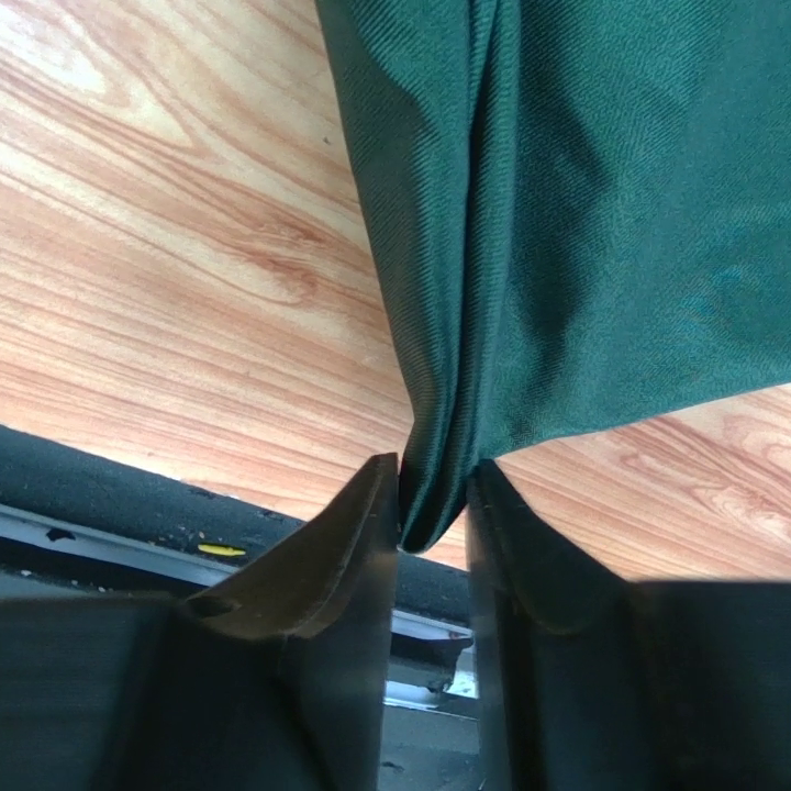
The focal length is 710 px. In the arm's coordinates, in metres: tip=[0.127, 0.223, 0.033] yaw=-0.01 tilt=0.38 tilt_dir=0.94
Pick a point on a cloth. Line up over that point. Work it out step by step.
Cloth: pixel (712, 199)
Where the gripper would land: (430, 474)
Offset right in the image ≈ 0.068 m
Offset up in the image ≈ 0.048 m
Image right, in the arm's axes = (cos(yaw), sin(yaw)) = (cos(-0.01), sin(-0.01)) = (1.000, -0.010)
Image up, in the arm's axes = (-sin(yaw), cos(yaw)) = (0.010, 1.000)
Move = offset right × image right + offset up × image up = 0.068 × (1.000, -0.010) + 0.048 × (0.010, 1.000) = (0.068, 0.047) m
New position = tip + move = (0.127, 0.223) + (0.068, 0.047) = (0.195, 0.270) m
Length of the move = √(0.068² + 0.047²) = 0.083 m
Lined up before the move (within 0.02 m)? 0.083 ≥ 0.02, so no
